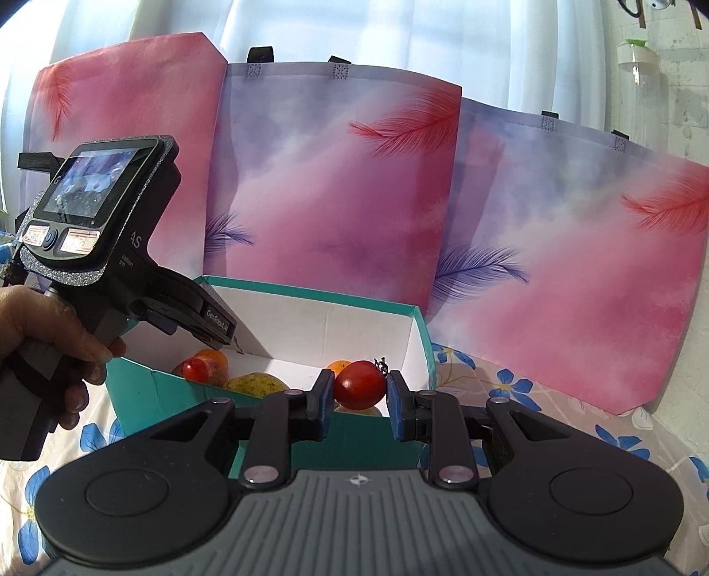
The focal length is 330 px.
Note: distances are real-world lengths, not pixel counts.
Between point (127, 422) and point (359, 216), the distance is 37 centimetres.
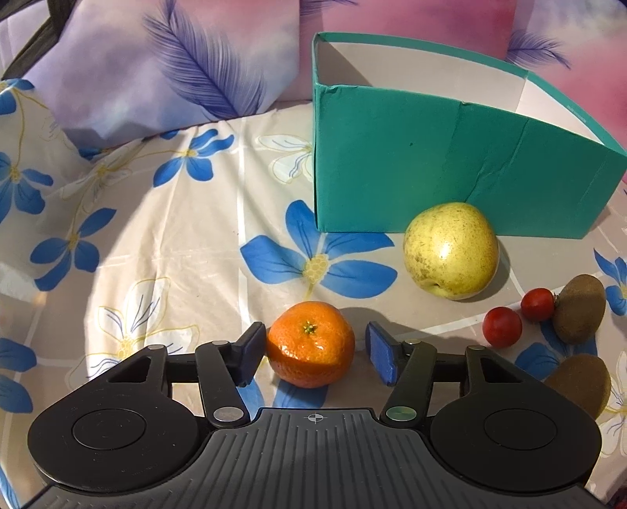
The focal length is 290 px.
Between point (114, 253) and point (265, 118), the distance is 23 centimetres.
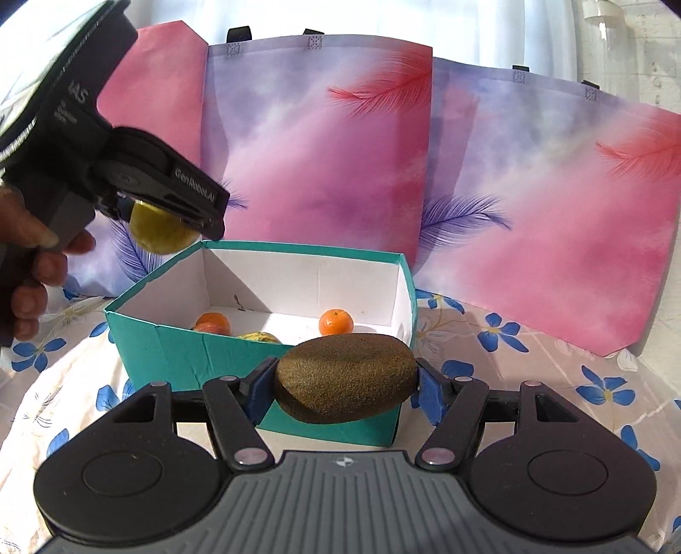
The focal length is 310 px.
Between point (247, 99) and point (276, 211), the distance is 17 centimetres.
